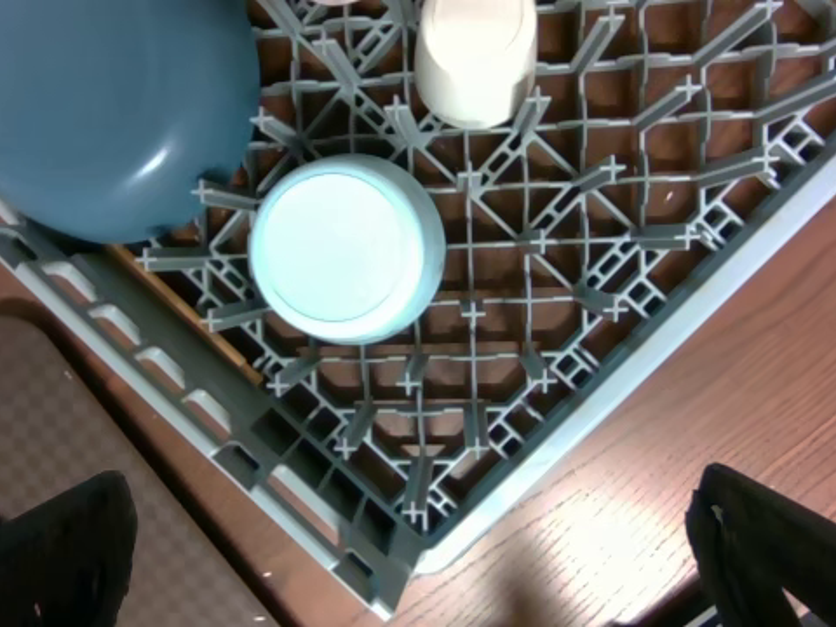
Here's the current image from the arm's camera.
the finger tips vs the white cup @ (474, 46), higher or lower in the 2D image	lower
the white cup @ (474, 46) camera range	28.1 cm
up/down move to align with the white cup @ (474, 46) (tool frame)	7.5 cm up
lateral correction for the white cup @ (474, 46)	right
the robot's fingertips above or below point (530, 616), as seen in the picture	above
